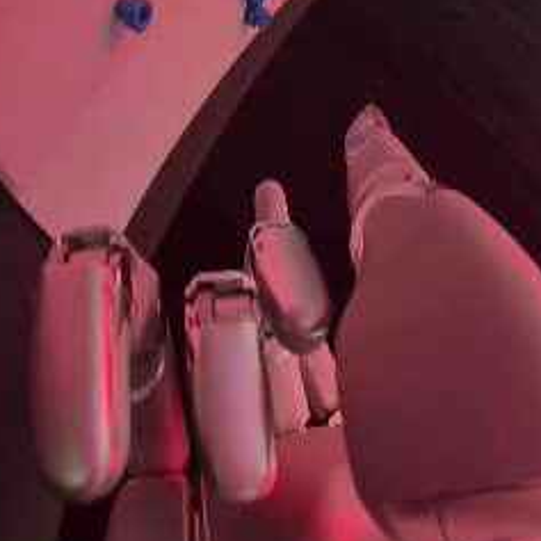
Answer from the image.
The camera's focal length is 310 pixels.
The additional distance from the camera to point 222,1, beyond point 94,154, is 48 millimetres.
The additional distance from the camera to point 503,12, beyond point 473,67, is 132 millimetres.
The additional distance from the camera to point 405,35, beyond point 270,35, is 420 millimetres.
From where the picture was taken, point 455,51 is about 826 millimetres away.
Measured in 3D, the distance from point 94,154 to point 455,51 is 1124 millimetres.
